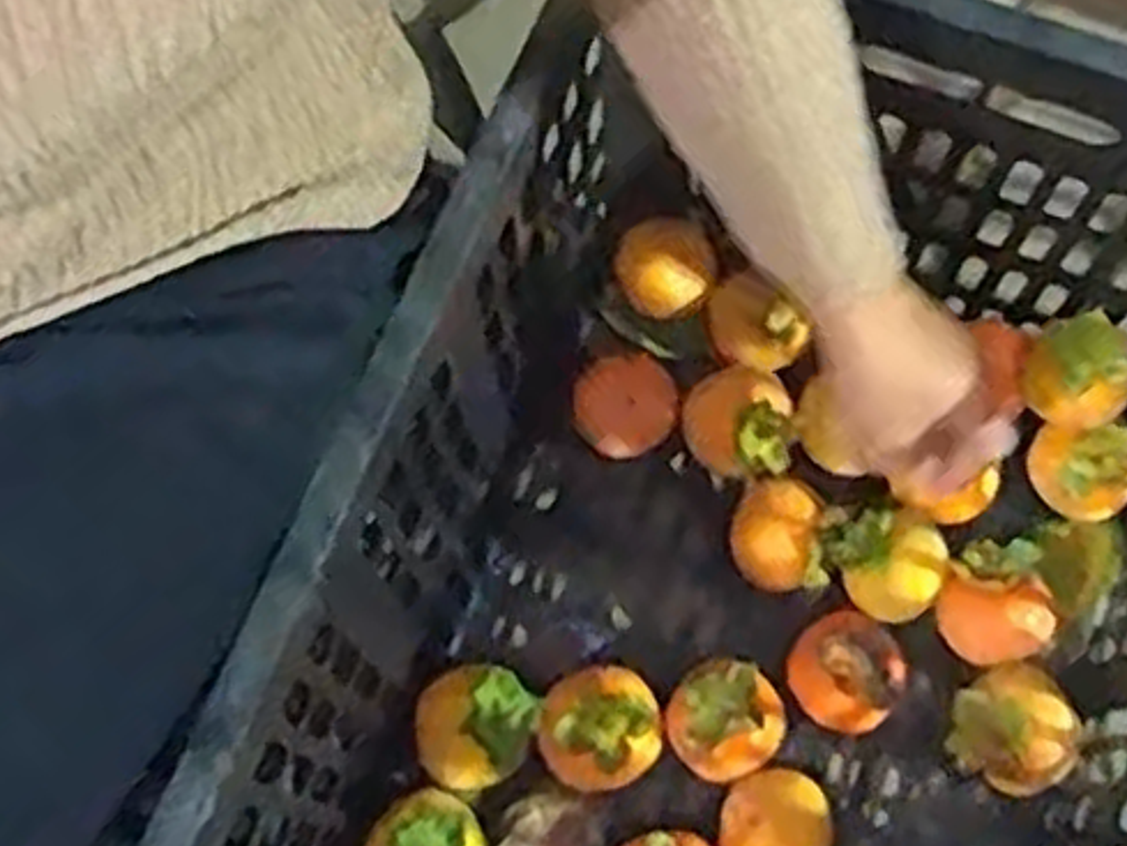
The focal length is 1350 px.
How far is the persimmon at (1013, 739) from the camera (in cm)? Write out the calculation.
Edge pixels: (947, 730), (1083, 730)
Real span ≈ 6.5 cm
Span in pixels = 1083 − 947 = 136 px
Distance = focal length × real span / span in pixels = 1350 × 6.5 / 136 = 64.5 cm
